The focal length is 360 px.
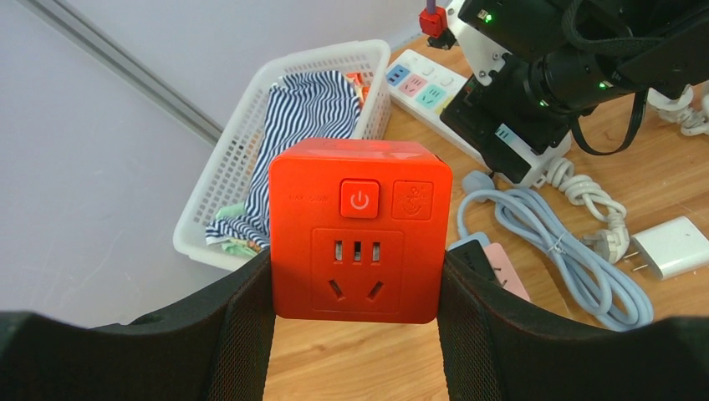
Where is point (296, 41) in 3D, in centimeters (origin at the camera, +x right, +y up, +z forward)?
(-11.1, 28.1, 61.9)

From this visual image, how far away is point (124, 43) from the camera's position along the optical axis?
56.3 cm

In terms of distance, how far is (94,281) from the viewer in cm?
41.0

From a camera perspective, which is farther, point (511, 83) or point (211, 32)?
point (211, 32)

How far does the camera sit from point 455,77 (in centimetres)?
50.1

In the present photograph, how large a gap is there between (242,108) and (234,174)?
109 millimetres

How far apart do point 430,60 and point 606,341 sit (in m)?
0.554

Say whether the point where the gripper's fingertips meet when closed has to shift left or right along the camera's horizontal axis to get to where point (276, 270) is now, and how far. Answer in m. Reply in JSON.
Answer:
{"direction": "left", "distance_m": 0.027}

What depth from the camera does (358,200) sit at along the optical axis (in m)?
0.108

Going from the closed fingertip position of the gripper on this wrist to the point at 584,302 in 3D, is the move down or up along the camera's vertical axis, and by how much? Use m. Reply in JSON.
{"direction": "down", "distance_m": 0.068}

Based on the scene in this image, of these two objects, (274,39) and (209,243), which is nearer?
(209,243)

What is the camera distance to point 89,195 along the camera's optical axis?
1.462ft

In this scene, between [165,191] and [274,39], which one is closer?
[165,191]

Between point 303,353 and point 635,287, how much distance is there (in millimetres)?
359

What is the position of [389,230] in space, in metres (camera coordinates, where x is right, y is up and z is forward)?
(0.009, -0.008, 0.112)

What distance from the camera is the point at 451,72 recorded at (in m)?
0.509

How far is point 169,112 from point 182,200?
0.581ft

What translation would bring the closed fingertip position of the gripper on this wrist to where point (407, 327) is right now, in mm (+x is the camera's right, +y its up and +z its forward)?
(53, -121, 256)

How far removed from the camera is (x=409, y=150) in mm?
126

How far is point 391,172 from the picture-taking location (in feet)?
0.352

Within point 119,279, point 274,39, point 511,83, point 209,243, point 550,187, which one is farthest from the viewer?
point 274,39

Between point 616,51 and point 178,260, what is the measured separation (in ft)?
1.818

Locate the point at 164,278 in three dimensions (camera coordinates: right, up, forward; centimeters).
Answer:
(-27.1, -10.3, 49.4)

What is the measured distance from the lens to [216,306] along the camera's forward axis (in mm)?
83

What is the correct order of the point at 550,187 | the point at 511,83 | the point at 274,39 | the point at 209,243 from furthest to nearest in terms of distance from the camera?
1. the point at 274,39
2. the point at 209,243
3. the point at 550,187
4. the point at 511,83

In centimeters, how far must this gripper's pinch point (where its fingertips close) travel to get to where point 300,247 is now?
4.0

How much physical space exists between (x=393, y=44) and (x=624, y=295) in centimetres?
53.8
